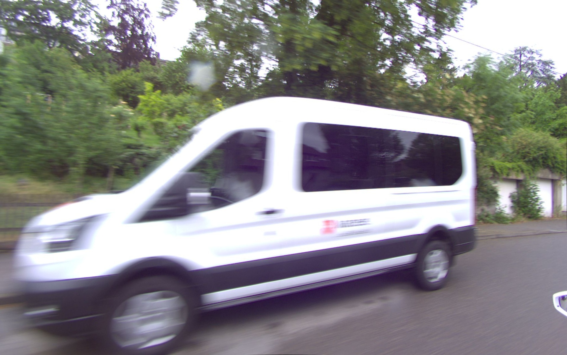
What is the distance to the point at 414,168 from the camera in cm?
397

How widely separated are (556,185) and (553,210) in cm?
137

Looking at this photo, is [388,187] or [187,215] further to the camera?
[388,187]

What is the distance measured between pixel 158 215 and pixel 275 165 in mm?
1194

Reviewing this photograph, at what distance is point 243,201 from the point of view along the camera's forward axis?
2.83 m

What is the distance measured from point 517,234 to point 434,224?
6.90 m

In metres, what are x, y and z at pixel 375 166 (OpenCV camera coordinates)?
(1.16, -0.16, 3.74)

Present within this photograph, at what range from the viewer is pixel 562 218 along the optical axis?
14110 millimetres

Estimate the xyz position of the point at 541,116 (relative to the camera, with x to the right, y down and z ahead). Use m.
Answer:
(18.53, -4.40, 21.06)

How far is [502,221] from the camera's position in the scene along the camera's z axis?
12.4m

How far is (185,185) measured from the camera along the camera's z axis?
2.52 m

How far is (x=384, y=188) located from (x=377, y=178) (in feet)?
0.59

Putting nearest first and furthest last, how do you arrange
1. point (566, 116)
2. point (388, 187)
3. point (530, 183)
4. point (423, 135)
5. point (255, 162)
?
point (255, 162), point (388, 187), point (423, 135), point (530, 183), point (566, 116)

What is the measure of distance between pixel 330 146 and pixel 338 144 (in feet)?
0.32

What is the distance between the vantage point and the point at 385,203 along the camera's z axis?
12.1ft

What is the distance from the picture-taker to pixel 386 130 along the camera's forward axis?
3.81 m

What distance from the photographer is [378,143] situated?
142 inches

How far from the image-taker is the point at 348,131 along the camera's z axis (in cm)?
345

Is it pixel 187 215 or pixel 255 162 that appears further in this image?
pixel 255 162

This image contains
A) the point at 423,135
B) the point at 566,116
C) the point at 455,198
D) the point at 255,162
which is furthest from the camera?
the point at 566,116

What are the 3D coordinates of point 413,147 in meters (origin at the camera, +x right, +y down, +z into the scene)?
(1.75, -0.42, 3.98)

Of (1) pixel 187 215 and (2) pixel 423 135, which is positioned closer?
(1) pixel 187 215

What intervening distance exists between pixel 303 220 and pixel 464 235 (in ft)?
9.51
